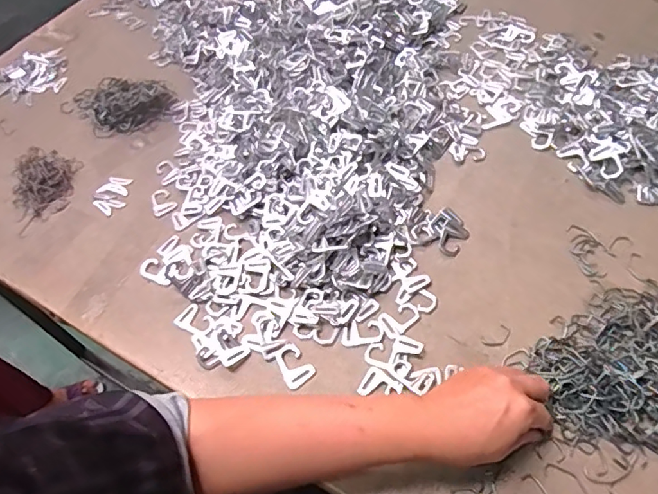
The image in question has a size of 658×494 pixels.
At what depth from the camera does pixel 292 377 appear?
496 mm

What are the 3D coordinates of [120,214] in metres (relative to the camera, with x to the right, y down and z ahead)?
(-0.272, -0.042, 0.654)

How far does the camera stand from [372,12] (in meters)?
0.793

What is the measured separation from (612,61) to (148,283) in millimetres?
723

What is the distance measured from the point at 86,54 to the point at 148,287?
544mm

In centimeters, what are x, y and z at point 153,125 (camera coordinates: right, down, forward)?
(-26.4, -18.2, 75.1)

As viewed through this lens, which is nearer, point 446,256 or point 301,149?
point 446,256

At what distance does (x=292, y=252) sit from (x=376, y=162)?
15.5 centimetres

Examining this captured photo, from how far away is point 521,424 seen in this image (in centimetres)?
38.2

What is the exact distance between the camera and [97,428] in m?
0.305

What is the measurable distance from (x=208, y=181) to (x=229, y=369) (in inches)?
10.32

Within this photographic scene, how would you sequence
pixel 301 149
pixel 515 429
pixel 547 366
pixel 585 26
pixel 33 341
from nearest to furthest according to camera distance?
pixel 515 429 → pixel 547 366 → pixel 301 149 → pixel 585 26 → pixel 33 341

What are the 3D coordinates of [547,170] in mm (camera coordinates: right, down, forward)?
(276, -97, 632)

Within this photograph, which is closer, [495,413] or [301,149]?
[495,413]

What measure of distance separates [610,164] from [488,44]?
0.307 m

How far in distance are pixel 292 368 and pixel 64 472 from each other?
25.8cm

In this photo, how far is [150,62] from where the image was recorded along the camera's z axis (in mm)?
858

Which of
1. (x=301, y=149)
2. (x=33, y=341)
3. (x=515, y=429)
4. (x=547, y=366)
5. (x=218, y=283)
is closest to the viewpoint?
(x=515, y=429)

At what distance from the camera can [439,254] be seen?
0.570 meters

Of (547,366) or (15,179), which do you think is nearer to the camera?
(547,366)

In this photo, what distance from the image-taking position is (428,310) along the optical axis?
53.0 cm

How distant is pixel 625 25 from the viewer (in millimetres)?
800

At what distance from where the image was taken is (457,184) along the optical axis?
0.632m
